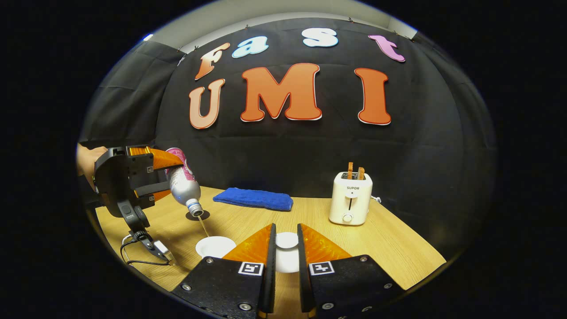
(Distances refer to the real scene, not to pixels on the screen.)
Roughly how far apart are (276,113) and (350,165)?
1.288 ft

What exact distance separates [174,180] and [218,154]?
0.525 metres

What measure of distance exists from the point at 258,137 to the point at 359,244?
61.2 cm

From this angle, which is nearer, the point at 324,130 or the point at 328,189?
the point at 324,130

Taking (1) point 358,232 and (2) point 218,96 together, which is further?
(2) point 218,96

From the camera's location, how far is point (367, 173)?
0.531 m

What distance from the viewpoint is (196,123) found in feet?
2.385

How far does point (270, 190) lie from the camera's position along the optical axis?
691 millimetres

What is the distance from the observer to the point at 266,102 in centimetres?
59.5

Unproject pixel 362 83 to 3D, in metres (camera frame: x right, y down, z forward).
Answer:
(0.321, -0.377, 0.433)

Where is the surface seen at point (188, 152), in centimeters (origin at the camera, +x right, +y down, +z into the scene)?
(-63.0, -8.0, 77.5)

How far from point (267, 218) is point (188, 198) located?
31.0 centimetres

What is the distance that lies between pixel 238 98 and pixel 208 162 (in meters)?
0.444

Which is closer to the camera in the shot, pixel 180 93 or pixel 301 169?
pixel 301 169

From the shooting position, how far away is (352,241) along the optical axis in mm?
289

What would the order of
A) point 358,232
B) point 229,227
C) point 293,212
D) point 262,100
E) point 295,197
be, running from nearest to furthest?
point 358,232, point 229,227, point 293,212, point 262,100, point 295,197

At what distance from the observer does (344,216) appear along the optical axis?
361mm

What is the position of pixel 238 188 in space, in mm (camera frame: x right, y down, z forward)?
(-249, 156, 737)

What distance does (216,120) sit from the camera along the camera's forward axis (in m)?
0.687

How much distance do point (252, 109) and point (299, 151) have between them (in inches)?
12.74

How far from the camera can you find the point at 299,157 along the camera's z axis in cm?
61.1

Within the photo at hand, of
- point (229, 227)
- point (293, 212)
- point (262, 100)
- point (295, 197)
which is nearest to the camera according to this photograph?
point (229, 227)

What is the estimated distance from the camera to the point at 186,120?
733 millimetres
